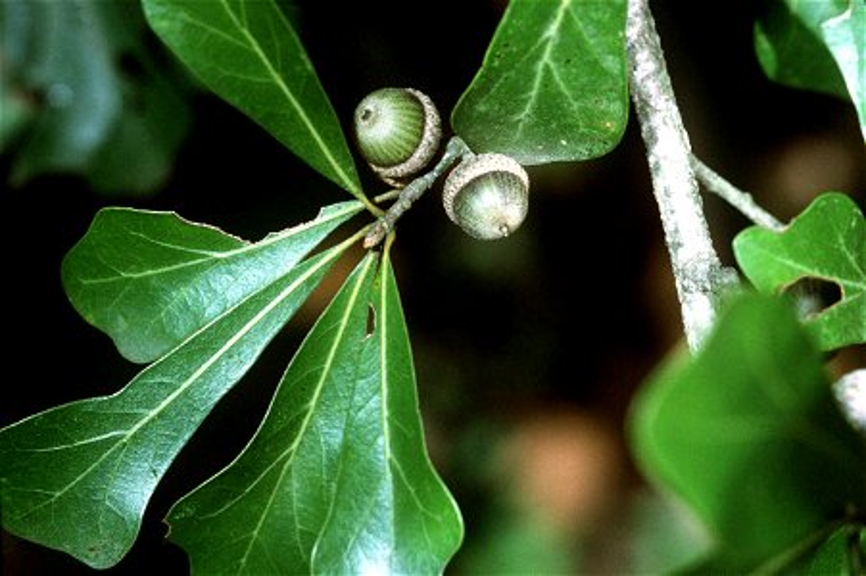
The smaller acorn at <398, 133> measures 1.2 centimetres across.
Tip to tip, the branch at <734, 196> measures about 1.5 centimetres.
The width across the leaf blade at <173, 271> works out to 1.7 centimetres.
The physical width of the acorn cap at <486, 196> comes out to 1.2 centimetres.
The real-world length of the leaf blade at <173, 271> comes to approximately 4.1 centimetres.
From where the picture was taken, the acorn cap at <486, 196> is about 20.9 centimetres away.
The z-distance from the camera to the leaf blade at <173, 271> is 21.3 centimetres.
